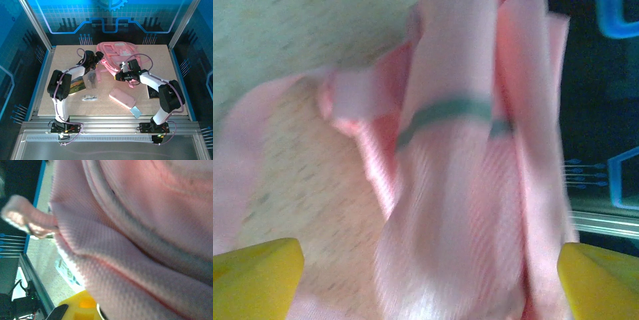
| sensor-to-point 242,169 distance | 137 millimeters |
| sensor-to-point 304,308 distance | 165 millimeters |
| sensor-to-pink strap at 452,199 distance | 107 millimeters |
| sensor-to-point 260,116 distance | 143 millimeters |
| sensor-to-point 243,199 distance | 137 millimeters |
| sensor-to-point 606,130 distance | 398 millimeters |
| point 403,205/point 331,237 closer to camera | Point 403,205 |
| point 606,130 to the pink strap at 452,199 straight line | 400 millimeters |
